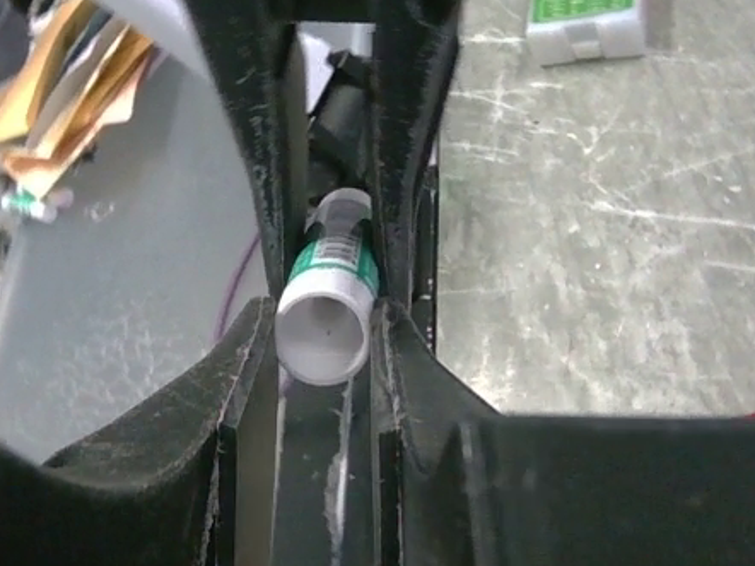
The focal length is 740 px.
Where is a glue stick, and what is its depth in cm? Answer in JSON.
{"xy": [325, 306], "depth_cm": 13.6}
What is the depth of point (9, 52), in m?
2.346
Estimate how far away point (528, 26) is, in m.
0.577
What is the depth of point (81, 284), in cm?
74.0
